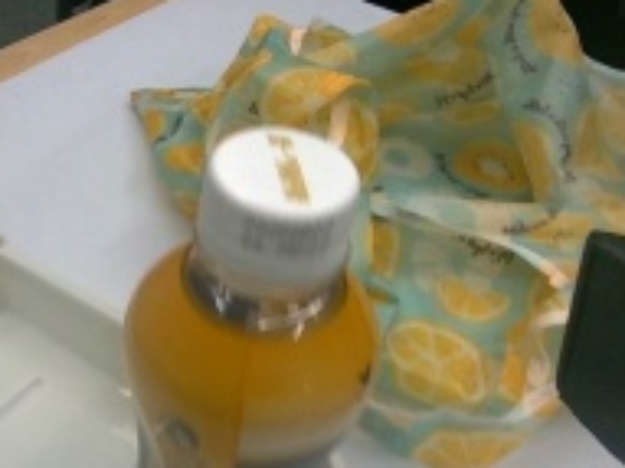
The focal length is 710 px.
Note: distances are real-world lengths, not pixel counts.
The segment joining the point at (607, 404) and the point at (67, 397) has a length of 24.0 centimeters.
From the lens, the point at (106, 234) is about 36.9 centimeters away.
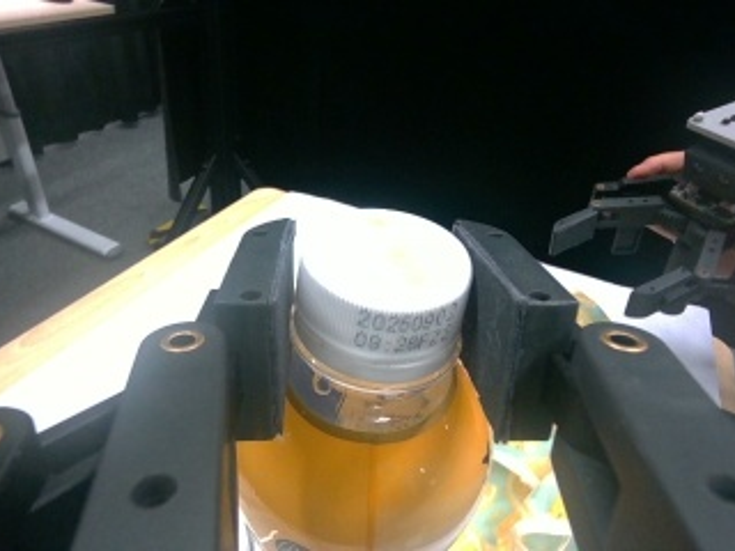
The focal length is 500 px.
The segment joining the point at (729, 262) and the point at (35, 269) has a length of 173.2 centimeters.
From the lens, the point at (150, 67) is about 249.6 centimeters away.
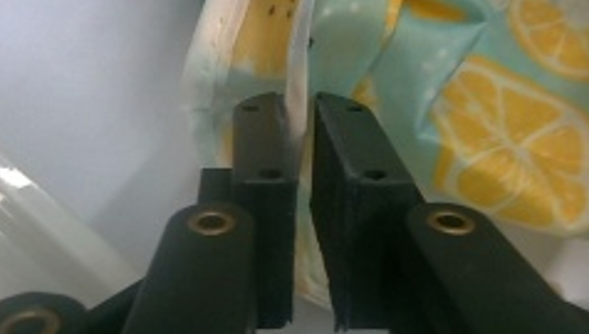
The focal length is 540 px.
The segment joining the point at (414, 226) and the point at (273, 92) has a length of 4.3 centimeters.
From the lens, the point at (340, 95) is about 11.3 centimeters away.
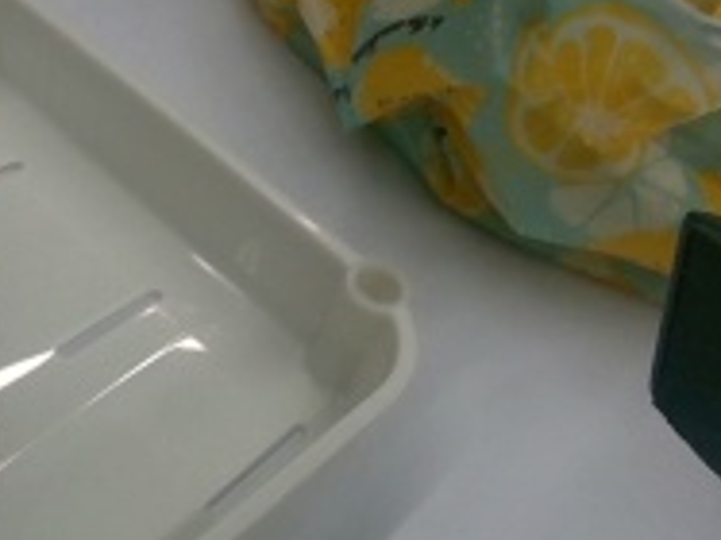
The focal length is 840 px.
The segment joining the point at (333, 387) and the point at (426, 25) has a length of 10.2 centimeters.
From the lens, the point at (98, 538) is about 18.5 centimeters away.
